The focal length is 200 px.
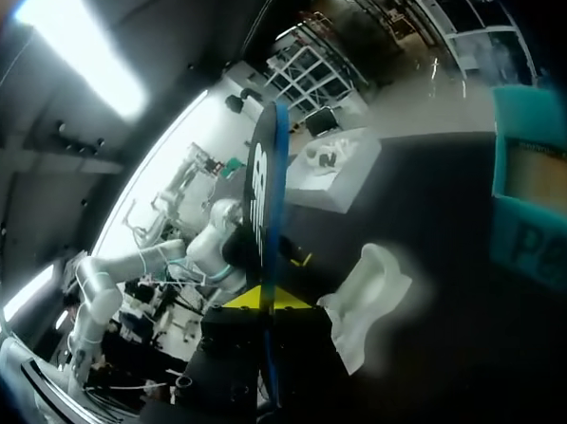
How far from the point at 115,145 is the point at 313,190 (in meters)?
4.774

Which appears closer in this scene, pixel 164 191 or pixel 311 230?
pixel 311 230

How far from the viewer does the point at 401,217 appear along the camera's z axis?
40.7 centimetres

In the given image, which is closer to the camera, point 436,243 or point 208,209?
point 436,243

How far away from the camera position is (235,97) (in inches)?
167.24

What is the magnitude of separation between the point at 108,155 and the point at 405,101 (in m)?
5.595

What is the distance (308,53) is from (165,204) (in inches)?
160.42

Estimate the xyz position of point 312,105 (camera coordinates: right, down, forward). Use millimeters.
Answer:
(761, -2622, 4440)

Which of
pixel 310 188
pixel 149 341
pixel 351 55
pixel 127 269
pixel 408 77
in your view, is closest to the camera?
pixel 127 269

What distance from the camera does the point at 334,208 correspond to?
1.928 ft

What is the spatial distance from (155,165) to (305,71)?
3935mm

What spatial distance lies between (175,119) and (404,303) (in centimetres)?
516.1

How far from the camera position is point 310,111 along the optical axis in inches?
185.64

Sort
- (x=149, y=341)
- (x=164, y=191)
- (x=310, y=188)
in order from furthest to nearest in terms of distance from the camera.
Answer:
(x=149, y=341), (x=164, y=191), (x=310, y=188)

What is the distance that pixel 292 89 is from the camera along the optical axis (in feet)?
14.060

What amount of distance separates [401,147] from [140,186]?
5116 millimetres

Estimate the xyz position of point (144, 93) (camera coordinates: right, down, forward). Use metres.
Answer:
(-2.794, -2.475, 2.848)

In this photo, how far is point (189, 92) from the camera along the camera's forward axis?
12.815 ft

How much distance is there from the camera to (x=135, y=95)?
58.50 inches

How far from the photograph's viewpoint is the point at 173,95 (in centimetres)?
374.1

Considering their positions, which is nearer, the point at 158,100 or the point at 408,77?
the point at 408,77

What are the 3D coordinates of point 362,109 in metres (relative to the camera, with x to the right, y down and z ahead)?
(1.308, -1.661, 2.789)

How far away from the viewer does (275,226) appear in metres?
0.082
